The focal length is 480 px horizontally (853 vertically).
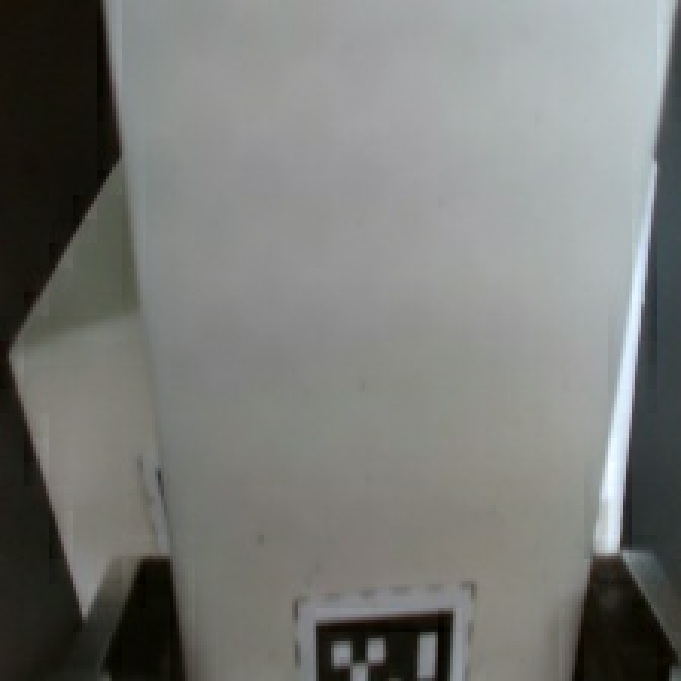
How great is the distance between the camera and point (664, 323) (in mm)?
263

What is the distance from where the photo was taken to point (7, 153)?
8.04 inches

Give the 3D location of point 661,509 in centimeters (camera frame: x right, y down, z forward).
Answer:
(19.0, 5.9, 29.0)

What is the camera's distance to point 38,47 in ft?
0.65

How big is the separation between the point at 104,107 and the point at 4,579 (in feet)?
0.49

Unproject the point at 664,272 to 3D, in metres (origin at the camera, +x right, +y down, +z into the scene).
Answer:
(0.170, -0.019, 0.256)

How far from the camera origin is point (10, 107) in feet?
0.66

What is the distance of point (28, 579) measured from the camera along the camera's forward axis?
9.75 inches

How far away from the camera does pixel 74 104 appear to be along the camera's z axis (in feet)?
0.67

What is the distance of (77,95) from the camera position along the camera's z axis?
0.666ft

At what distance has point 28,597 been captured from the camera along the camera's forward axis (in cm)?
25.0

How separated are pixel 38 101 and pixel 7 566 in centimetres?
13.7

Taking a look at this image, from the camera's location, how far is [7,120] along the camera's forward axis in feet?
0.66

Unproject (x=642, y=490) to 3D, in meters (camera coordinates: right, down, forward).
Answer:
(0.176, 0.052, 0.285)
